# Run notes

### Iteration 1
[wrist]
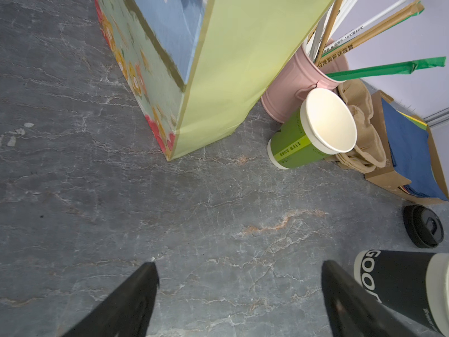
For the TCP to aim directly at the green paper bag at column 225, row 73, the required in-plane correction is 0.005 m to the left and 0.082 m up.
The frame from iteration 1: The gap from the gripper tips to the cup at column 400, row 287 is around 0.260 m.
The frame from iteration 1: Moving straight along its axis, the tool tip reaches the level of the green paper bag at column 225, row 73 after 0.094 m.

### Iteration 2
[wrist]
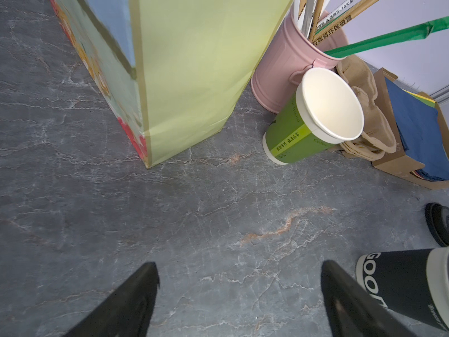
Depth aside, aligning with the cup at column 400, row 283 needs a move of 0.198 m to the right and 0.130 m down.

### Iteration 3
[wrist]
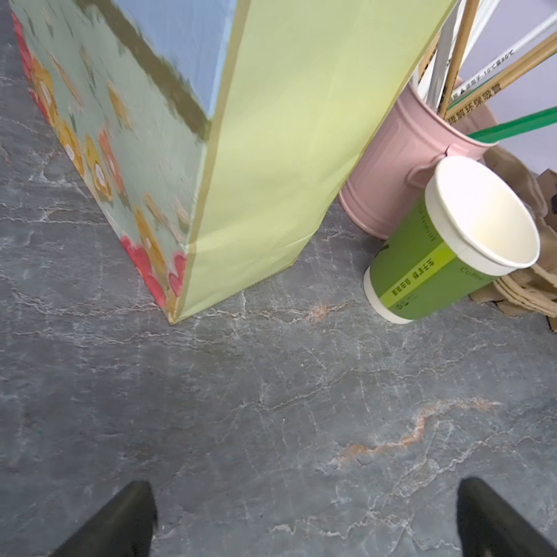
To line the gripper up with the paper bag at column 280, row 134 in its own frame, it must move 0.082 m up.

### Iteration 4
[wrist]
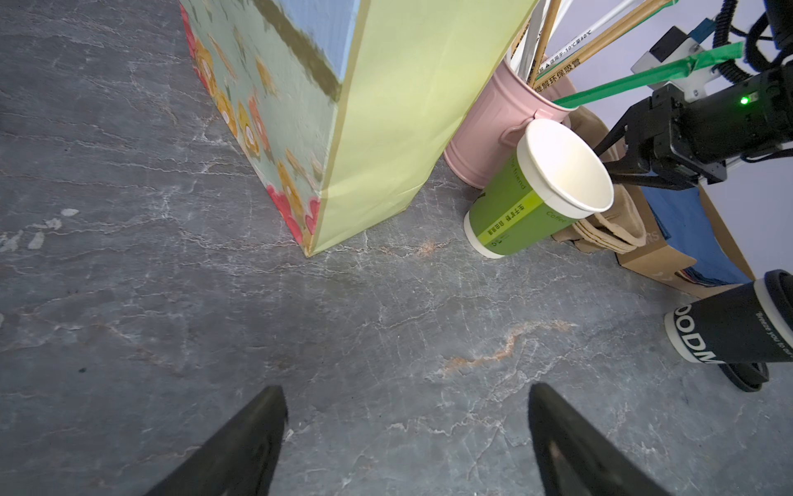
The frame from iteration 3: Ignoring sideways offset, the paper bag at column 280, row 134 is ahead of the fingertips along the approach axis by 0.087 m.

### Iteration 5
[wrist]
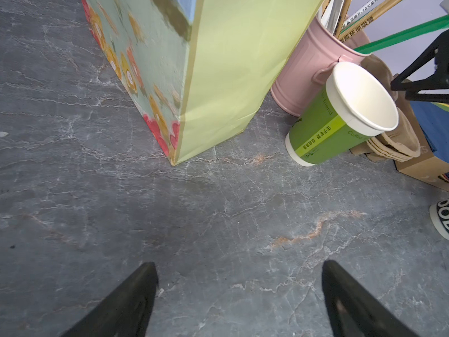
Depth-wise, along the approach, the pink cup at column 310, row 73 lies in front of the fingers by 0.223 m.
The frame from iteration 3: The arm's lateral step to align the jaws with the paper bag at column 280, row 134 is 0.005 m to the left.
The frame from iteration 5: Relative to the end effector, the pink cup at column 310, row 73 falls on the right.
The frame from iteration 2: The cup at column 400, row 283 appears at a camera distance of 0.226 m.
